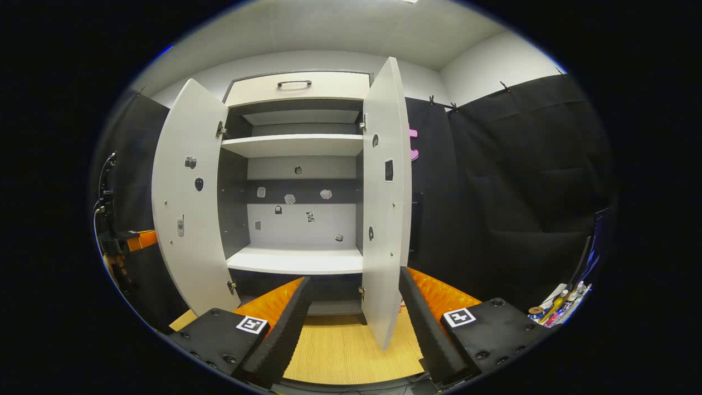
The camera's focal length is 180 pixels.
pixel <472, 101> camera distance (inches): 20.7
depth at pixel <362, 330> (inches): 13.3
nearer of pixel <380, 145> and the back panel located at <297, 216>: pixel <380, 145>
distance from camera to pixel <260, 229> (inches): 19.1
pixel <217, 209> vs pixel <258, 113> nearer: pixel <217, 209>
